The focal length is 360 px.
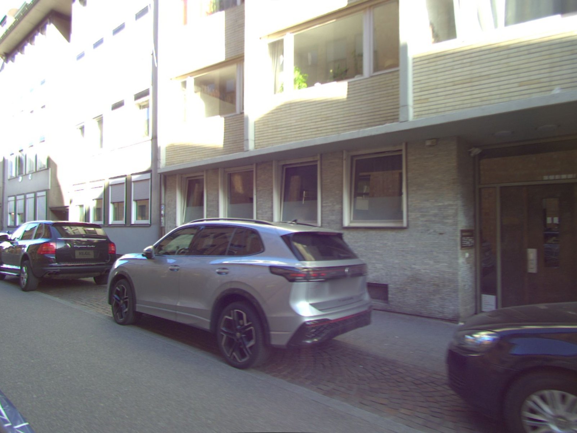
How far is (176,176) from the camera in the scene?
10487 millimetres

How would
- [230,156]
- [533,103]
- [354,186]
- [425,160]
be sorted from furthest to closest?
[230,156]
[354,186]
[425,160]
[533,103]

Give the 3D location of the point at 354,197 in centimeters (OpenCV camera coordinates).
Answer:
(134, -39, 742)

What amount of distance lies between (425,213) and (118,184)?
34.5 feet

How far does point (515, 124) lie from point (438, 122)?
1178 mm

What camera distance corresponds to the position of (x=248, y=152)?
8.02 metres

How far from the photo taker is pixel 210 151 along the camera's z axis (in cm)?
946

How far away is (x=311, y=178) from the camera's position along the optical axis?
9.95 m

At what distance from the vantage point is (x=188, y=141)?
9894 millimetres

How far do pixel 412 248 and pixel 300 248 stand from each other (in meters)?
3.38

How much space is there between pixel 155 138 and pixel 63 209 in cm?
758

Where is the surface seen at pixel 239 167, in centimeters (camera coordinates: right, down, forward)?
(-123, -122, 909)

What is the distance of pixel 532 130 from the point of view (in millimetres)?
5967

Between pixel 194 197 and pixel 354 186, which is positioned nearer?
pixel 354 186

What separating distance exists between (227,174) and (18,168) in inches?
664

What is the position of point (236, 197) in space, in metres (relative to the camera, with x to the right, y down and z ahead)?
(-1.41, -0.51, 9.67)

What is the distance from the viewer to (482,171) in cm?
664

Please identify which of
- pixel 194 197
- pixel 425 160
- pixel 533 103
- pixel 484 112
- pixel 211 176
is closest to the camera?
pixel 533 103

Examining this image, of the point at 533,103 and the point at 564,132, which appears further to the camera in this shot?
the point at 564,132

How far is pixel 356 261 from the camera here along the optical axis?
14.0ft

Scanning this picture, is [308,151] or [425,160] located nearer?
[425,160]

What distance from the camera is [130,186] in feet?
39.5

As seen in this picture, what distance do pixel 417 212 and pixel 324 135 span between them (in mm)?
2195
